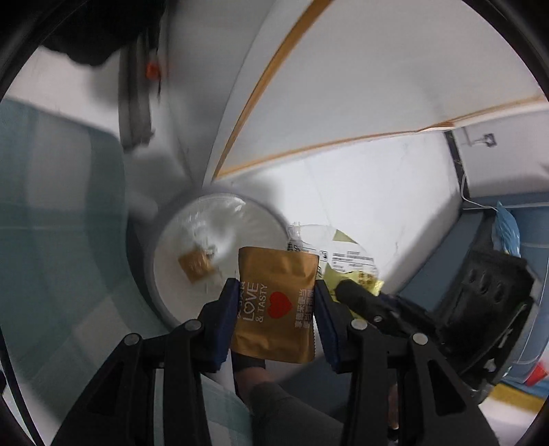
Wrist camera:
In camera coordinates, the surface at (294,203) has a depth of 529 mm.
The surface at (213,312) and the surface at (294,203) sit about 463 mm from each other.
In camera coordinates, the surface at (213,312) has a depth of 86 mm.
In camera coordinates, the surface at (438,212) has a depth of 836 mm.
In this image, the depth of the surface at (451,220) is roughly 920 mm.
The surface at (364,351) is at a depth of 59 mm.
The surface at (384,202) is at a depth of 652 mm.
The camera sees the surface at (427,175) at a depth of 792 mm.
